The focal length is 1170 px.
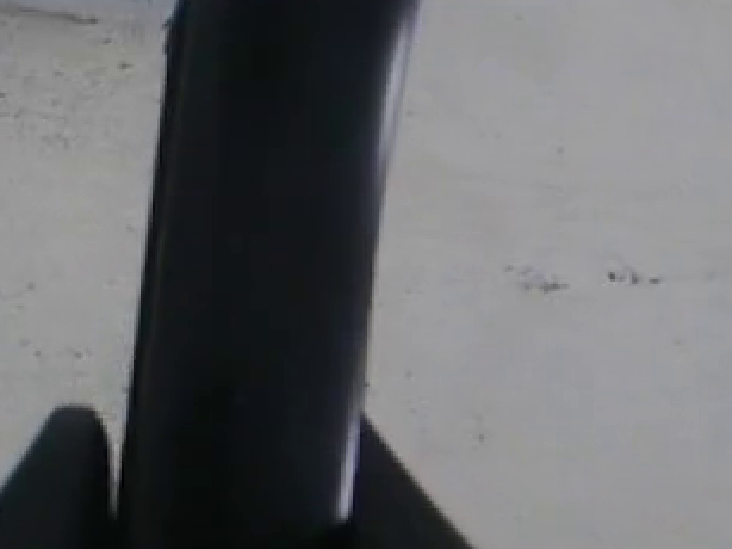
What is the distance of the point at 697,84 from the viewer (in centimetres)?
21.0

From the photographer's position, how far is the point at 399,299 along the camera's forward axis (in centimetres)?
20.7

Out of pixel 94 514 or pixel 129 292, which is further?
pixel 129 292

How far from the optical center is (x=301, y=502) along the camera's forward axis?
0.073 meters

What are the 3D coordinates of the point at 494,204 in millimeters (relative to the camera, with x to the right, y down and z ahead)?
(22, -12, 207)

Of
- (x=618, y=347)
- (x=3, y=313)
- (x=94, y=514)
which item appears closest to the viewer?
(x=94, y=514)

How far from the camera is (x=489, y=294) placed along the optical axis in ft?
0.688

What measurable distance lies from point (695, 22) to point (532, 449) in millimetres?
79

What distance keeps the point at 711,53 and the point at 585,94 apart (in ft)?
0.074

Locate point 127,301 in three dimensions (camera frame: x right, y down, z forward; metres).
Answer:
(-0.041, 0.005, 0.198)

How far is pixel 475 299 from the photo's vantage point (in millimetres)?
209

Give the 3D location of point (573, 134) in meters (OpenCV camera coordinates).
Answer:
(0.035, -0.024, 0.208)

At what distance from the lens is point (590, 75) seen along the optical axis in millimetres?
207

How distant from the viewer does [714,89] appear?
0.211 m

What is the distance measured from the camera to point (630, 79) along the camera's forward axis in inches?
8.19

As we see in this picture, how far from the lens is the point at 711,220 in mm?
215

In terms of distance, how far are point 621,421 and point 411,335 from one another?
40mm

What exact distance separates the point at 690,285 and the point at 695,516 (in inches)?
1.63

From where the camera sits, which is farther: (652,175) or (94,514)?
(652,175)

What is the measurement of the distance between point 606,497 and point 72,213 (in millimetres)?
106

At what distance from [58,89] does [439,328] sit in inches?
3.05

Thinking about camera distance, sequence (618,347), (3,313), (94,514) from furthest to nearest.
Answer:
(618,347)
(3,313)
(94,514)
